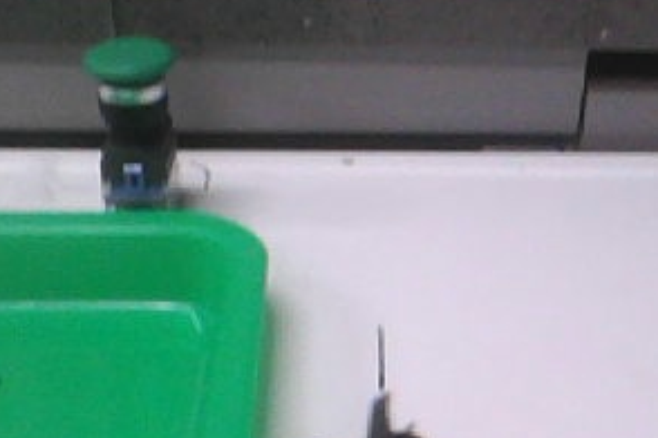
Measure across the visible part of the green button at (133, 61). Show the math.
Real size ≈ 3.7 cm
Endpoints: (83, 61), (173, 61)
Size in the image = 173 - 83 = 90 px
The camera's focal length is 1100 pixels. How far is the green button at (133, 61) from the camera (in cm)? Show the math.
Depth = focal length × real size / size in the image = 1100 × 3.7 / 90 = 45.2 cm
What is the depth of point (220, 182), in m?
0.527
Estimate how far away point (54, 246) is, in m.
0.425
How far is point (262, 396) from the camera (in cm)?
38.8
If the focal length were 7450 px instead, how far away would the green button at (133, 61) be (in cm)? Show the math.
Depth = focal length × real size / size in the image = 7450 × 3.7 / 90 = 306.3 cm
